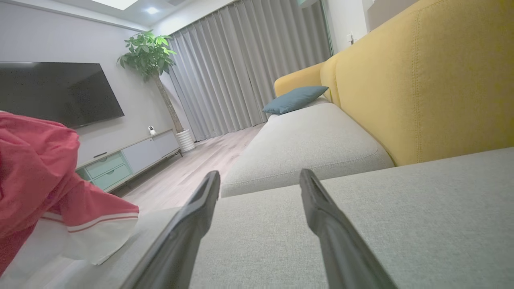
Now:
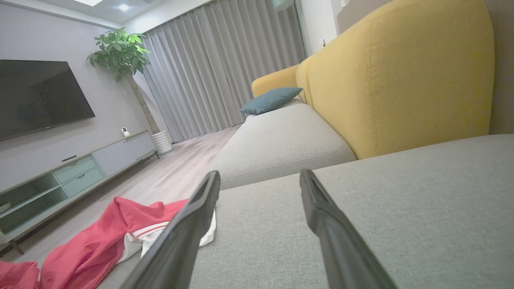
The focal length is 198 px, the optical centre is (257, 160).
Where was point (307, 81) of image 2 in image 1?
[334, 79]
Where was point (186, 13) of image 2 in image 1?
[210, 14]
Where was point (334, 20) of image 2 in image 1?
[364, 14]
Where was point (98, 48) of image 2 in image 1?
[128, 50]
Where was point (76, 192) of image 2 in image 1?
[106, 187]
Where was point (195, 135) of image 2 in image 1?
[217, 135]
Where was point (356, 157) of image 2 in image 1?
[394, 162]
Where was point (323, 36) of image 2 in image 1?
[351, 32]
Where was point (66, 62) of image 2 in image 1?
[98, 64]
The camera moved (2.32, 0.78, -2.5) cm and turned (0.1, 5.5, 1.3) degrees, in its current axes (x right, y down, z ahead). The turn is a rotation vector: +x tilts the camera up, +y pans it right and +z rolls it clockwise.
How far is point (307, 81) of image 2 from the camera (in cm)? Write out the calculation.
Same point in image 1: (334, 79)
Lens distortion: small
Corrected for the turn = (334, 79) rotated by (-0.1, -5.5, -1.3) degrees = (311, 80)
Parallax in x = 311 - 307 = 4 px, too small to triangulate
Estimated depth ≈ 156.4 cm
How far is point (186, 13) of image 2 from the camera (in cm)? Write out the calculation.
Same point in image 1: (210, 14)
Lens distortion: small
Corrected for the turn = (210, 14) rotated by (-0.1, -5.5, -1.3) degrees = (186, 12)
Parallax in y = 12 - 13 = -1 px, too small to triangulate
Estimated depth ≈ 329.5 cm
